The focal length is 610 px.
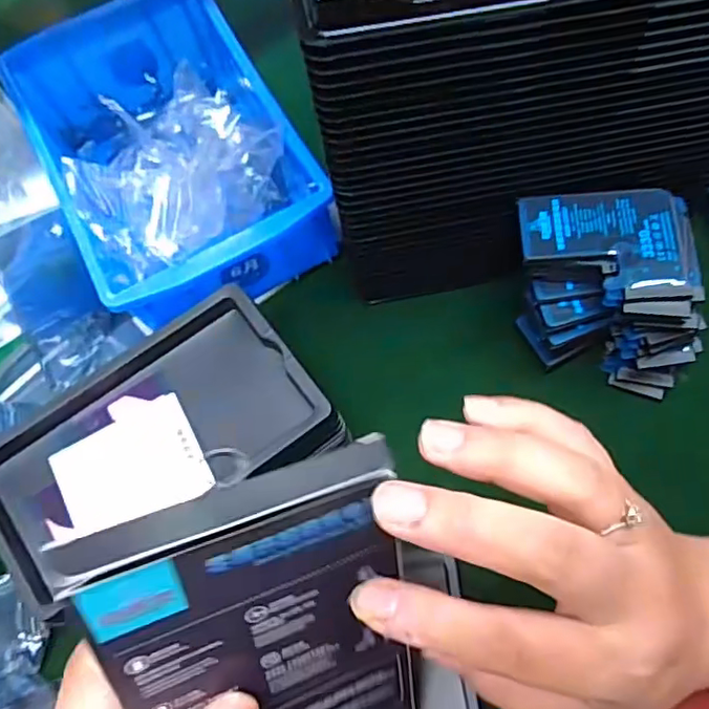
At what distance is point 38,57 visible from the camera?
1.400 ft

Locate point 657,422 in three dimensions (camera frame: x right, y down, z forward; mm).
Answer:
(175, 39, 333)

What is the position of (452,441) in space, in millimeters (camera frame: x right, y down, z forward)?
(27, 24, 162)

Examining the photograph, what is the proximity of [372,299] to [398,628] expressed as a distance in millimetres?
247

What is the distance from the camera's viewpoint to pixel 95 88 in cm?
44.8

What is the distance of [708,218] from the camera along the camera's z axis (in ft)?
1.18

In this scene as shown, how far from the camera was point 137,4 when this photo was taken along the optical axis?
1.427 ft

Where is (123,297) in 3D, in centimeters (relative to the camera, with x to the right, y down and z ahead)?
(-11.6, -2.7, 33.7)

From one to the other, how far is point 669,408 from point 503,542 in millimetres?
237

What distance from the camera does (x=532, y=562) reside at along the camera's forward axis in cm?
14.5

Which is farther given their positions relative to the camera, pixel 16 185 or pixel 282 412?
pixel 16 185

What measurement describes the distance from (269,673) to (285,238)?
0.745 feet

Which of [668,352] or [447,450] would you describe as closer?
[447,450]

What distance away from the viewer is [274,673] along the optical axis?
0.20 meters

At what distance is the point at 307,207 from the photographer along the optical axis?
13.47 inches

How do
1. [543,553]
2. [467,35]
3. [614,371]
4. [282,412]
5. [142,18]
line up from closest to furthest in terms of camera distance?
[543,553], [467,35], [282,412], [614,371], [142,18]

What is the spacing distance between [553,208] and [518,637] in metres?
0.22

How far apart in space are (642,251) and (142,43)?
13.78 inches

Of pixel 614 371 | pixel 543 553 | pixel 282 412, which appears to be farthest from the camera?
pixel 614 371

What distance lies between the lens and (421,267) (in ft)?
1.23

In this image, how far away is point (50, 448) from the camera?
1.051ft

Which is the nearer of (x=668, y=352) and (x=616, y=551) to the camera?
(x=616, y=551)

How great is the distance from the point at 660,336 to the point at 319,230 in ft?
0.64
